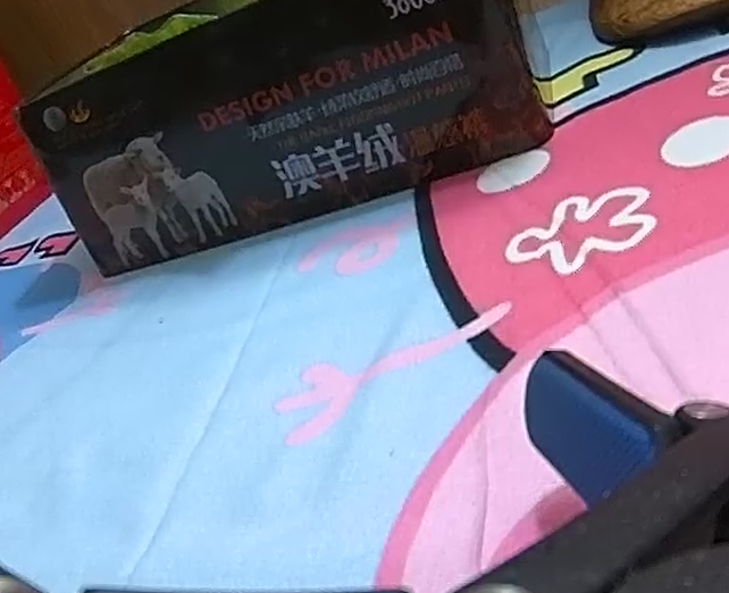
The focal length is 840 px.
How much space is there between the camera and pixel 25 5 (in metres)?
0.52

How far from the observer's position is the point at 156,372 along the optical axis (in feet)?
0.88

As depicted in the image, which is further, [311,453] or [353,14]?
[353,14]

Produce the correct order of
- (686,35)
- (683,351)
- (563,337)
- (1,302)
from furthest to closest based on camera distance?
(1,302) → (686,35) → (563,337) → (683,351)

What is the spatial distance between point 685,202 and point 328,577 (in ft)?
0.44

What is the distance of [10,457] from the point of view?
0.26m

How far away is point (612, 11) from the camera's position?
1.159ft

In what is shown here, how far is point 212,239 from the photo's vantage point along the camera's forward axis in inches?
13.16

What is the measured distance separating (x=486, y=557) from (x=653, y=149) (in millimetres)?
148

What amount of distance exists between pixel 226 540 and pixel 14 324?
20.7cm

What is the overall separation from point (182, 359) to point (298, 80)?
0.10m

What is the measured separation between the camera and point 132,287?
1.093 feet

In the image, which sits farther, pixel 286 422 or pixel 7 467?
pixel 7 467

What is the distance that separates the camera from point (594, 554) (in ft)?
0.23

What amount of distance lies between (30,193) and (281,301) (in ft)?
1.04

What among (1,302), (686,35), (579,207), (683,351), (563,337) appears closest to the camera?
(683,351)

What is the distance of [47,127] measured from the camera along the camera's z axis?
0.32 metres

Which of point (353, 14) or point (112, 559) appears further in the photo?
point (353, 14)

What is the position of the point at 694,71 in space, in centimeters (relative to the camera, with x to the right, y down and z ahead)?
(12.0, -7.6, 28.1)

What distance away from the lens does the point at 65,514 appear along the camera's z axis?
22.0 centimetres

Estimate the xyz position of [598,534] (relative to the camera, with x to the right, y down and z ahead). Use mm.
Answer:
(21, 22, 72)

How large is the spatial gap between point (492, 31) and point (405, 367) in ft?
0.40

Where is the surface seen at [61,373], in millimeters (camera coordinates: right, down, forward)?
(-108, 30, 293)
